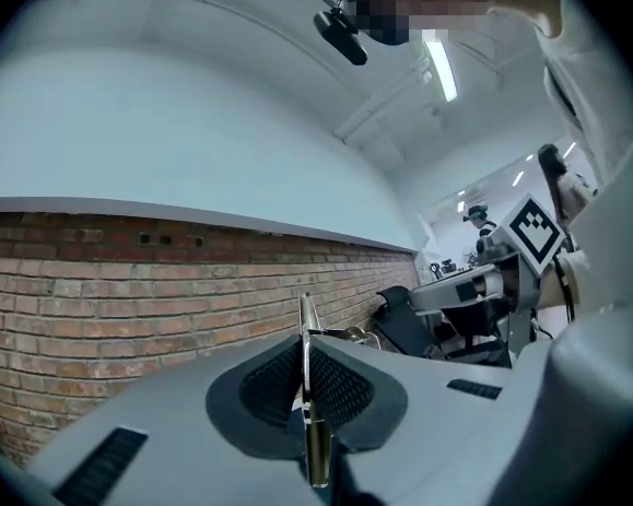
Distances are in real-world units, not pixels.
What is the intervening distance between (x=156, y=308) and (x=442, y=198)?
149.80 inches

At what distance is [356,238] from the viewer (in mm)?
1165

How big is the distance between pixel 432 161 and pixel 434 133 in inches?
21.07

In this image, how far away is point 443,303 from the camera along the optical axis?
155 millimetres

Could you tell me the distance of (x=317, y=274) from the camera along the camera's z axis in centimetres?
92.9

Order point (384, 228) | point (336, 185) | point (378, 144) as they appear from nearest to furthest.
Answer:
point (336, 185) < point (384, 228) < point (378, 144)

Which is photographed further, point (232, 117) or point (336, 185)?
point (336, 185)

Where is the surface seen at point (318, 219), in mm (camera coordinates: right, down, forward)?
(12, -183, 880)

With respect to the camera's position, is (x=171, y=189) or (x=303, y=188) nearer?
(x=171, y=189)

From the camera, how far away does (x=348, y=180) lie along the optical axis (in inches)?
55.89

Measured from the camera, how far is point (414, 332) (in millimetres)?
1028

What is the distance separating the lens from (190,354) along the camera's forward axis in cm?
39.6

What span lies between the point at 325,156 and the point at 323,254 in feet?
2.812

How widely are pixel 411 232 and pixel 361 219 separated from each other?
1.994m

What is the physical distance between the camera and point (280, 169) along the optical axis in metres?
0.808

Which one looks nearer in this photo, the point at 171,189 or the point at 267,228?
the point at 171,189

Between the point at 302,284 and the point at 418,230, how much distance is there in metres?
2.718

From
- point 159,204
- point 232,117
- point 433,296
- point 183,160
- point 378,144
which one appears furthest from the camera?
point 378,144

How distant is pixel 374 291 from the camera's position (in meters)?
1.330

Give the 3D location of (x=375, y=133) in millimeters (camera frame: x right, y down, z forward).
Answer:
(933, -1842, 2177)

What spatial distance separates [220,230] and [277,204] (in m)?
0.268

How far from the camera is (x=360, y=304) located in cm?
112.4

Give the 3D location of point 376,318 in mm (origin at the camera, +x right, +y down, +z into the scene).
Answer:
(406, 439, 1037)
